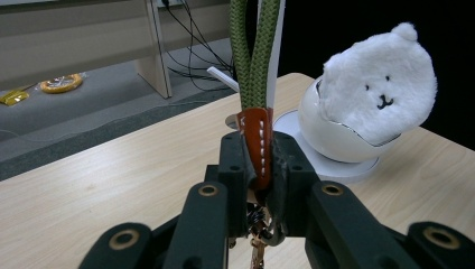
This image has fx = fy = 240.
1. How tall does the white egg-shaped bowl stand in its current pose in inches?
4.0
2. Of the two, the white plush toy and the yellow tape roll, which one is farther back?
yellow tape roll
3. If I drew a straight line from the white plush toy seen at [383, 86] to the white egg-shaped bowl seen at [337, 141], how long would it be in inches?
3.4
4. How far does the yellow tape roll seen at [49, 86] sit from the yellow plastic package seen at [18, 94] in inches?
8.0
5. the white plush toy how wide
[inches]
5.6
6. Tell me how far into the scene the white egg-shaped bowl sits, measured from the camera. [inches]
11.6
